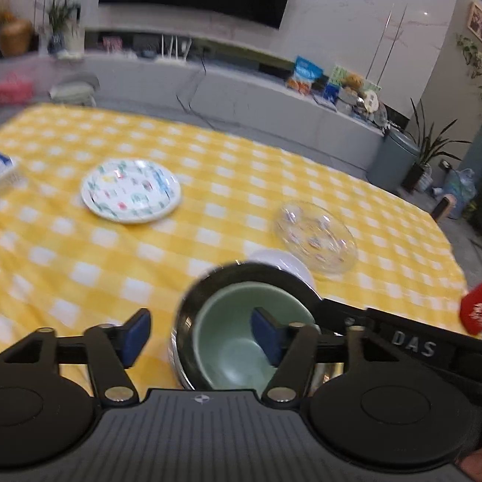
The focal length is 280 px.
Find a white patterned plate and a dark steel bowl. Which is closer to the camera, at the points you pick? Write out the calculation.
White patterned plate: at (130, 191), depth: about 39.9 cm
Dark steel bowl: at (189, 315), depth: about 18.9 cm
Depths: 18.9 < 39.9
Closer: dark steel bowl
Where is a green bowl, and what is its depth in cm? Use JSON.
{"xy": [230, 334], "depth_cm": 21.1}
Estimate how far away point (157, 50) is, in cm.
154.4
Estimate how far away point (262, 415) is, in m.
0.052
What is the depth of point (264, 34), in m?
1.381
